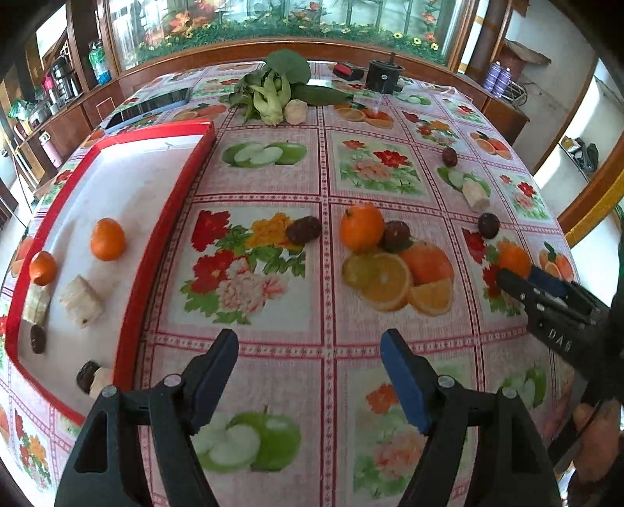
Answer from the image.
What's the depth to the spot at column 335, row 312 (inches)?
6.1 in.
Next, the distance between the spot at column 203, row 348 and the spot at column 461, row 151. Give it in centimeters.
39.4 cm.
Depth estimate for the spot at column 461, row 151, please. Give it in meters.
0.270 m.
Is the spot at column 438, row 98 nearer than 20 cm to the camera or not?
No.
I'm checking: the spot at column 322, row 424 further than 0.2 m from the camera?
No.
